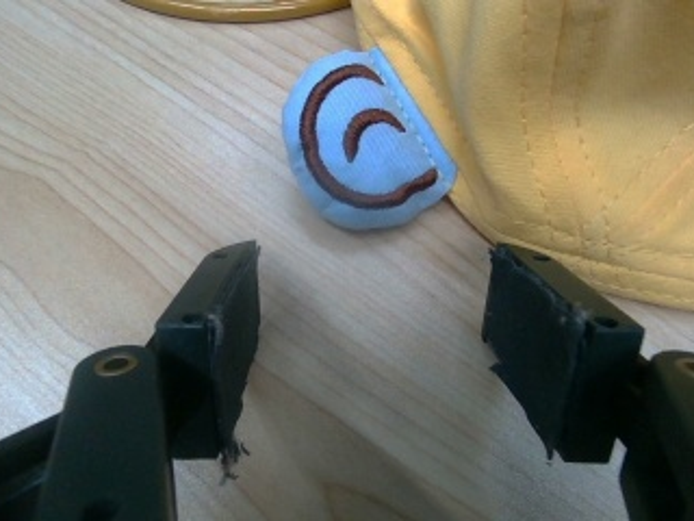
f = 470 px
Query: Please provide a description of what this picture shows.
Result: The picture shows two black gripper fingers above a light wood-grain surface, facing a yellow fabric item that resembles a cap and has a rounded light blue patch with brown curved embroidery attached to its edge.
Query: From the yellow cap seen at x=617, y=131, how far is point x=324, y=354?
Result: ~85mm.
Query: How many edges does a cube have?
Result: Twelve edges.
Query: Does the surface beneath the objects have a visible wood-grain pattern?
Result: Yes, it does.
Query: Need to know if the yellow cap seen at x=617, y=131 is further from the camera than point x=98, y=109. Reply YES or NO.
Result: NO.
